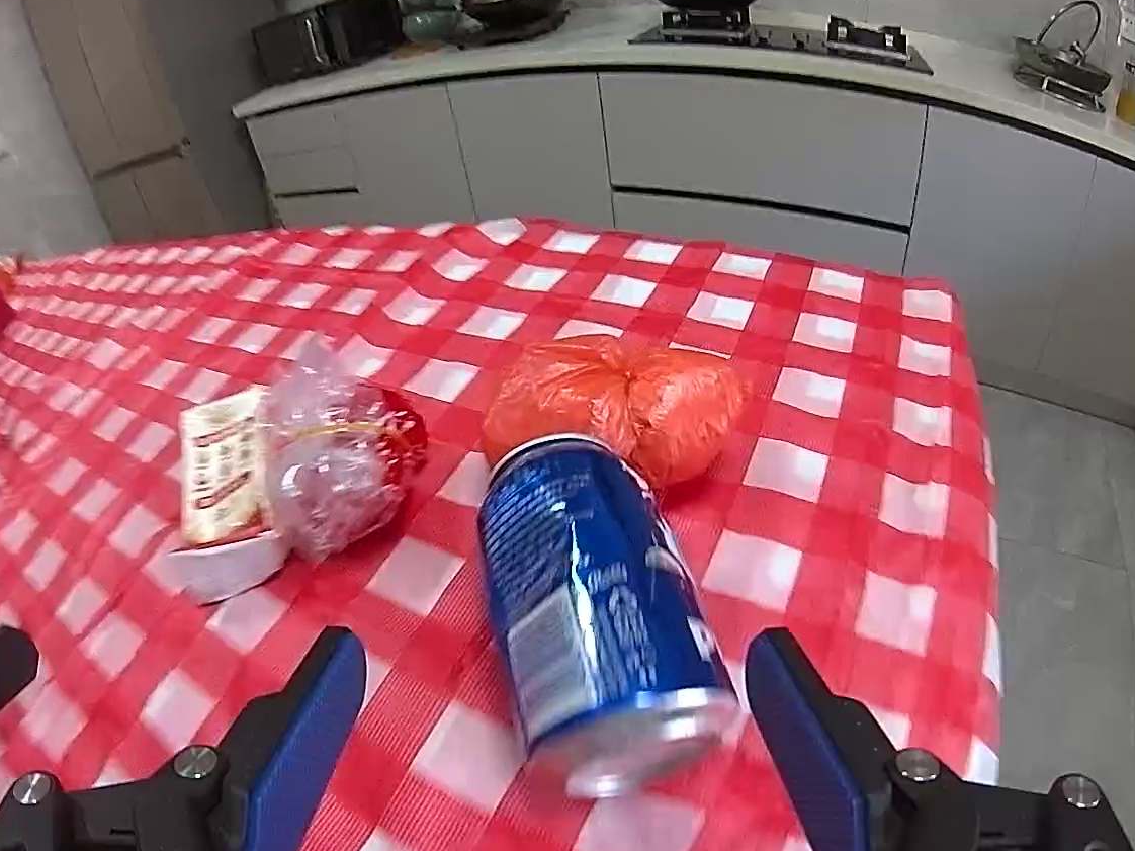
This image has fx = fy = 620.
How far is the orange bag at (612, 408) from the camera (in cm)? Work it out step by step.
Real span ≈ 9.6 cm
Endpoints: (497, 392), (731, 426)
Span in the image = √((731 - 497)² + (426 - 392)²) = 236 px
Distance = focal length · real span / span in the image = 620 · 9.6 / 236 = 25.2 cm
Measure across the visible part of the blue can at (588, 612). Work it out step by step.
Real span ≈ 6.1 cm
Endpoints: (499, 645), (690, 575)
Span in the image = √((690 - 499)² + (645 - 575)²) = 203 px
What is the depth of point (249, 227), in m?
2.047
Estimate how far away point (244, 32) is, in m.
1.701
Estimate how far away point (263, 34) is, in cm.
160.3
